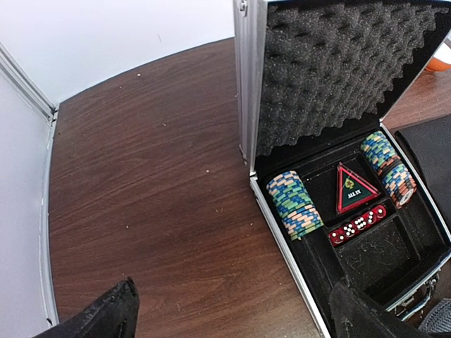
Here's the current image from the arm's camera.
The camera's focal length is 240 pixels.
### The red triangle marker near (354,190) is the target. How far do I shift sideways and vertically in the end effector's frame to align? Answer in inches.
5.9 in right, 1.7 in down.

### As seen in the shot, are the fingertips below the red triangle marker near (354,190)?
Yes.

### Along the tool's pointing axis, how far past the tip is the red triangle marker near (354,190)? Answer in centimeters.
~17.5 cm.

